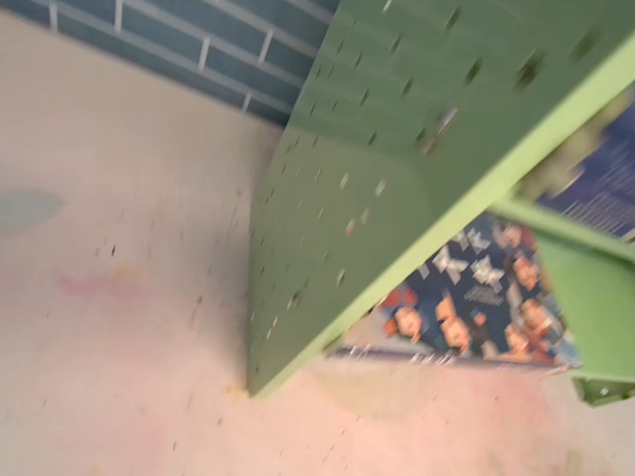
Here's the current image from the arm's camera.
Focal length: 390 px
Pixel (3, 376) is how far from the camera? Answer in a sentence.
Seen from the camera, pixel (3, 376) lies at a depth of 27.3 cm.

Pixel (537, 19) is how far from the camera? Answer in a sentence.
Seen from the camera, pixel (537, 19) lies at a depth of 12.1 cm.

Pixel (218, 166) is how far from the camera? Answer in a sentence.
Seen from the camera, pixel (218, 166) lies at a depth of 46.1 cm.

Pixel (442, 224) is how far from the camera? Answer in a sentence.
Seen from the camera, pixel (442, 224) lies at a depth of 14.7 cm.

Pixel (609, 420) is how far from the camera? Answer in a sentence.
Seen from the camera, pixel (609, 420) lies at a depth of 53.5 cm.

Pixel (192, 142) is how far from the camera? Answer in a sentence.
Seen from the camera, pixel (192, 142) lies at a depth of 46.4 cm.

